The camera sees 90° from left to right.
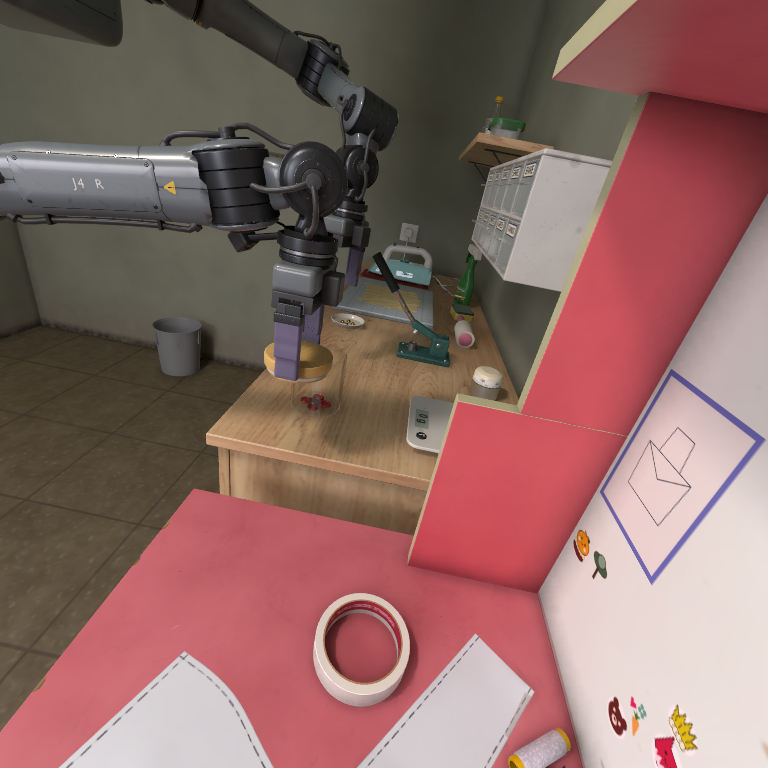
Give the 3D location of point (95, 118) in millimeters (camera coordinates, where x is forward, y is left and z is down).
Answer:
(1854, 1392, -1281)

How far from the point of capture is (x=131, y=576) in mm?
414

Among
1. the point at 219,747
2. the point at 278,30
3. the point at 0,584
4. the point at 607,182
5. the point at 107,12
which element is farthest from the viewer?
the point at 0,584

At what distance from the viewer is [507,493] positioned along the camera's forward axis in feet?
1.365

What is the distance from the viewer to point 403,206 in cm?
187.8

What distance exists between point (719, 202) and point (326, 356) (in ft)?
1.343

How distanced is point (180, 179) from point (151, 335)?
2333mm

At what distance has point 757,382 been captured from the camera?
0.249m

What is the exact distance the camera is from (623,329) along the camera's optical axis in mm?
324

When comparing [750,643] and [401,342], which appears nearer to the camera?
[750,643]

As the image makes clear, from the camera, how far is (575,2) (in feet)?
3.595

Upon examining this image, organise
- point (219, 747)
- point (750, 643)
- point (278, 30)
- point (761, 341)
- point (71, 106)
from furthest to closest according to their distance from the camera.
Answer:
point (71, 106)
point (278, 30)
point (219, 747)
point (761, 341)
point (750, 643)

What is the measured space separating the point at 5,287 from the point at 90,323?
41.2 cm

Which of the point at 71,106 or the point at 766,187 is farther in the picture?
the point at 71,106

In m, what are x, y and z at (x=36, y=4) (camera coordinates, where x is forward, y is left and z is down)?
(0.463, 0.419, -0.458)

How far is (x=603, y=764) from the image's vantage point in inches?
12.34

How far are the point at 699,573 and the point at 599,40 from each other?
330mm

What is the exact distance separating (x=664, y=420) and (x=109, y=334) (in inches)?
112.25

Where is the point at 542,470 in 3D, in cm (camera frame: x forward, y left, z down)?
(39.8, -16.4, 8.9)

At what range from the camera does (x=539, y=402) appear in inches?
14.30

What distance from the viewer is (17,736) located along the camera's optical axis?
11.58 inches

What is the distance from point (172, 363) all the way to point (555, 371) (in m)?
2.202

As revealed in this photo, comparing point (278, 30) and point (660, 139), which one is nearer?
point (660, 139)
